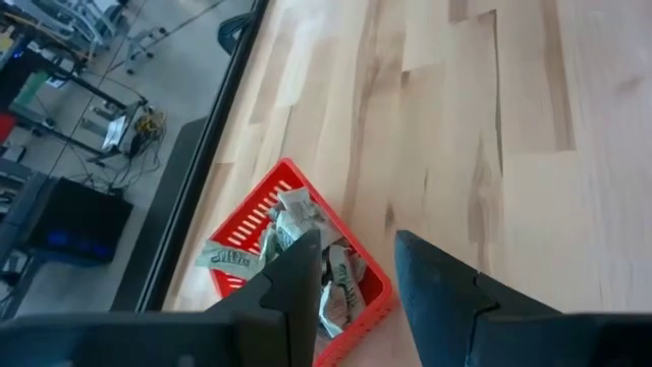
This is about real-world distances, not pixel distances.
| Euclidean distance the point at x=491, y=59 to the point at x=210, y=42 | 3188 millimetres. |
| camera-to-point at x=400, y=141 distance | 294 millimetres. |
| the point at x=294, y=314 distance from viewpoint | 64 millimetres. |
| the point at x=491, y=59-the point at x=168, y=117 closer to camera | The point at x=491, y=59. |
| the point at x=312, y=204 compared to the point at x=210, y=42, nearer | The point at x=312, y=204. |
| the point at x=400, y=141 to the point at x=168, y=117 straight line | 2893 millimetres. |
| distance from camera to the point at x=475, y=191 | 238 millimetres. |
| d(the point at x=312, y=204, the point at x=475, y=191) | 124 millimetres. |
